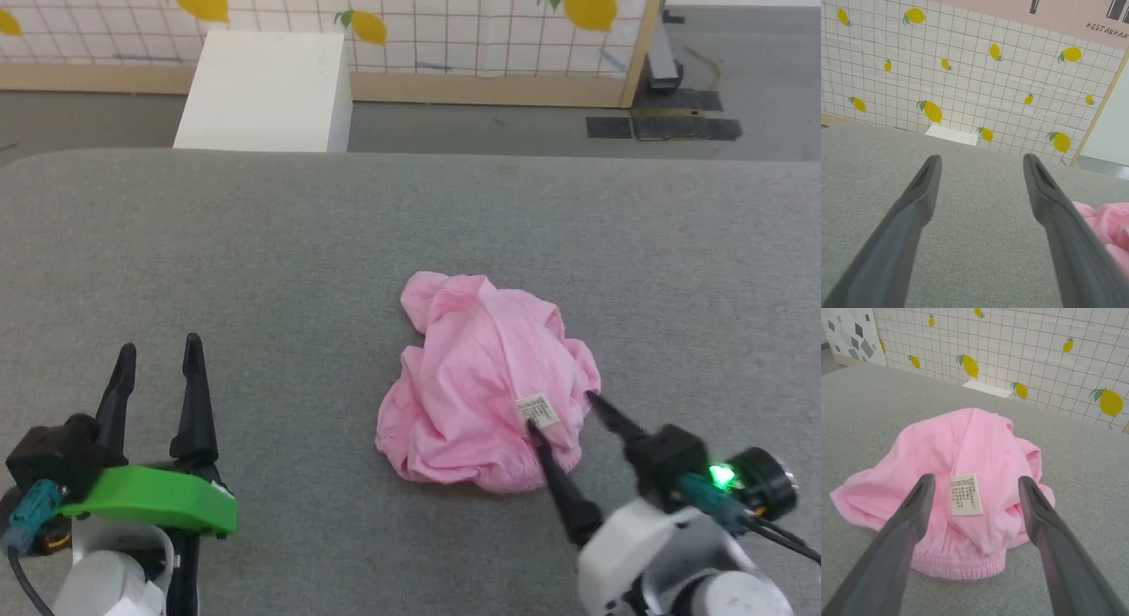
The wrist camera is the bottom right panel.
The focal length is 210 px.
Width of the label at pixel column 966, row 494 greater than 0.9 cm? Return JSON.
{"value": true}

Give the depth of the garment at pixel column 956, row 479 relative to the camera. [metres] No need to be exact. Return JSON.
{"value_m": 0.15}

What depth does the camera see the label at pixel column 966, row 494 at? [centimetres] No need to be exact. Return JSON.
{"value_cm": 14}

